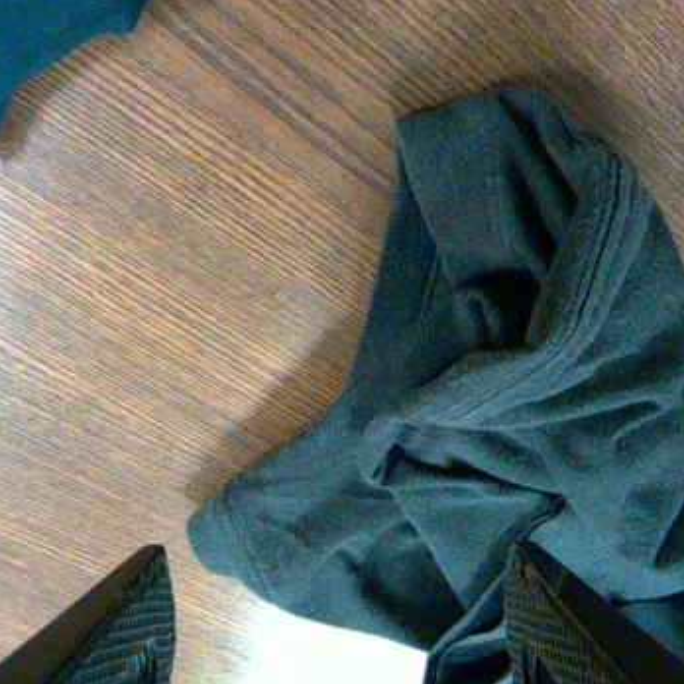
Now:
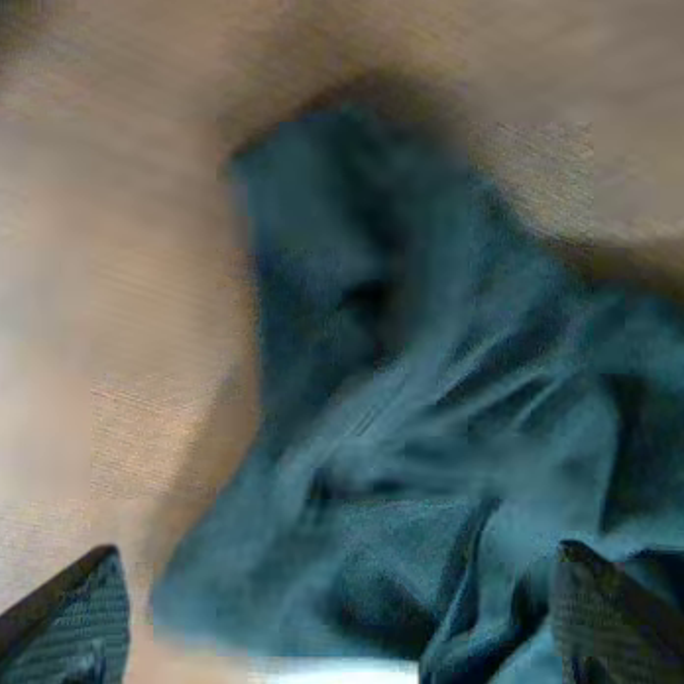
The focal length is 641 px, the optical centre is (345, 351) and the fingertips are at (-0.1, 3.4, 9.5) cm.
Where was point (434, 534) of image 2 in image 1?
[485, 524]
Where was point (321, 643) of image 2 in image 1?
[344, 608]
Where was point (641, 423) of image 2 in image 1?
out of view
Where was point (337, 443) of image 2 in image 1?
[438, 416]
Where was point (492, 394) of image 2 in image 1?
[592, 407]
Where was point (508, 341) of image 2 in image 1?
[628, 359]
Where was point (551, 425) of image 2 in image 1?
[638, 451]
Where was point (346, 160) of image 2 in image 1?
[534, 145]
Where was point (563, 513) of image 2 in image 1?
[622, 537]
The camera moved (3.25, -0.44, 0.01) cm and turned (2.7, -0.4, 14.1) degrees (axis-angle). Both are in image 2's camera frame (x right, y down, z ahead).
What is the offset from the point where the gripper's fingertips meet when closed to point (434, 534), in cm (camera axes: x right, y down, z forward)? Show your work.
In image 1: (485, 524)
Lens distortion: small
Corrected for the turn = (485, 524) rotated by (-2.7, 0.4, -14.1) degrees = (534, 516)
Disparity in x = 534 − 434 = 100 px
Pixels from centre = 534 − 345 = 189 px
Depth = (focal length × move right − pixels from centre × move ahead) / disparity = (641 × 3.25 − 189 × 0.01) / 100 = (2083.25 − 1.89) / 100 = 2081.36 / 100 = 20.8 cm
Right of the camera = (x − centre x) × depth / focal length = (434 − 345) × 20.8 / 641 = 2.9 cm
Down from the camera = (y − centre y) × depth / focal length = (534 − 351) × 20.8 / 641 = 5.9 cm
Offset = (right, down, depth) − fingertips = (2.9, 5.9, 20.8) − (-0.1, 3.4, 9.5) = (3.0, 2.5, 11.3) cm
Would closing now pinch that exact spot? no
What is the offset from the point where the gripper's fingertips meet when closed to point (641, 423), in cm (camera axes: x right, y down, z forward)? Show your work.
In image 1: out of view, so can't triangulate
Depth ≈ 20.5 cm
Right of the camera = (x − centre x) × depth / focal length = (641 − 345) × 20.5 / 641 = 9.5 cm
Down from the camera = (y − centre y) × depth / focal length = (423 − 351) × 20.5 / 641 = 2.3 cm
Offset = (right, down, depth) − fingertips = (9.5, 2.3, 20.5) − (-0.1, 3.4, 9.5) = (9.6, -1.1, 11.0) cm
Would closing now pinch that exact spot? no
